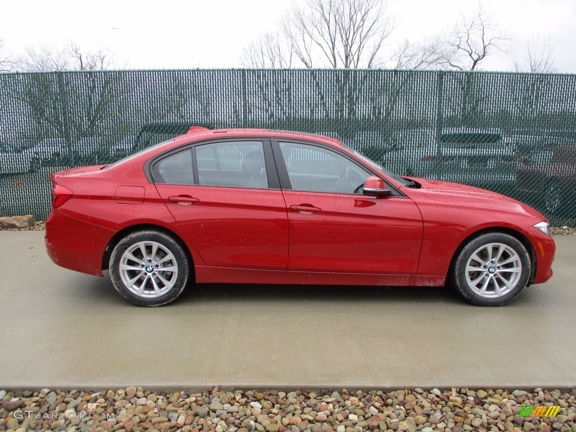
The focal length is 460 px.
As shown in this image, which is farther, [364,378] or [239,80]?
[239,80]

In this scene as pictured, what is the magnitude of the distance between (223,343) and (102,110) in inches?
213

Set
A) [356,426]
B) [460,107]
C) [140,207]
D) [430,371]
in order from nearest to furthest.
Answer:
[356,426] → [430,371] → [140,207] → [460,107]

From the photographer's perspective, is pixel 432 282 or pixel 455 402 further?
pixel 432 282

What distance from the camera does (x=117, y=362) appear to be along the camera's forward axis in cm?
331

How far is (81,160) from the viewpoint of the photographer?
24.9 feet

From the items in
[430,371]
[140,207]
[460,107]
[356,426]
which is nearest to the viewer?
[356,426]

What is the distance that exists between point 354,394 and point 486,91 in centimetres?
604

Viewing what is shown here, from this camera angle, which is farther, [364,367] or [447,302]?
[447,302]

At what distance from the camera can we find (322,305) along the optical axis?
434 centimetres

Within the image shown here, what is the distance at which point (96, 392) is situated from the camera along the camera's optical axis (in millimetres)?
2996

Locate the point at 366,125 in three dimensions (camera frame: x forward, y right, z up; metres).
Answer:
(7.46, 1.26, 1.46)

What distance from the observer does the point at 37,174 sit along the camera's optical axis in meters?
7.68

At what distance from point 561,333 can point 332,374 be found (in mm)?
2058

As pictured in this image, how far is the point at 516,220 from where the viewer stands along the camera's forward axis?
419 cm

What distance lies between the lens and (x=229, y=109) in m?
7.50

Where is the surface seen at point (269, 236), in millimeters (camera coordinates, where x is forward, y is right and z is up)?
(4141, -168, -183)

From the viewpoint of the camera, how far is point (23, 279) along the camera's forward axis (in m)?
5.02

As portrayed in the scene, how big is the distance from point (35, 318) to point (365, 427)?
2.96m

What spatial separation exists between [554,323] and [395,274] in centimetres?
140

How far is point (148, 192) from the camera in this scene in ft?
13.6

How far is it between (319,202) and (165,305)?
1.71m

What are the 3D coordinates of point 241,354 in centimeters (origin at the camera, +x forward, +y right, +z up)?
(343, -34, -102)
